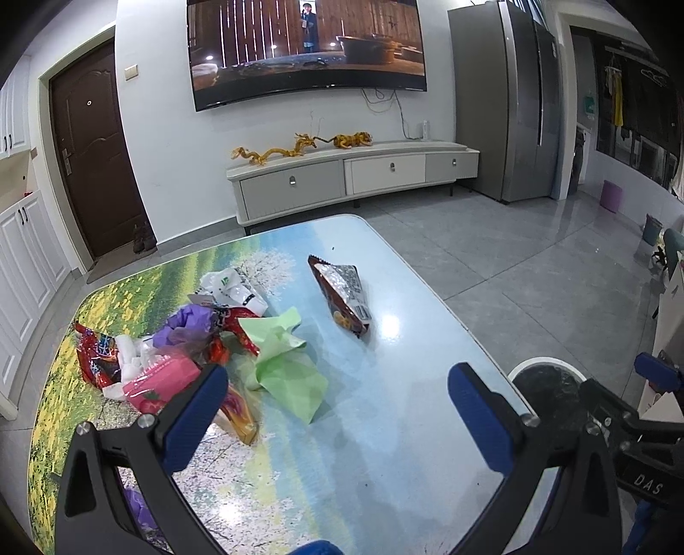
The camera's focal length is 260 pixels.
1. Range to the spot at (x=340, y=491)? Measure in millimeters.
approximately 134mm
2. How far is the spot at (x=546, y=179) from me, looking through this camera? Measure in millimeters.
approximately 1710mm
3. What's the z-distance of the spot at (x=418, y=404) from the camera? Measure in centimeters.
approximately 18.1cm
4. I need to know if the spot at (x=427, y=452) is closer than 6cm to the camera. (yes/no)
no
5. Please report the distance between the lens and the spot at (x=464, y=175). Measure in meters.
approximately 1.738m
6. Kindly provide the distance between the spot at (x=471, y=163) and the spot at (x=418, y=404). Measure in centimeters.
approximately 209.9cm
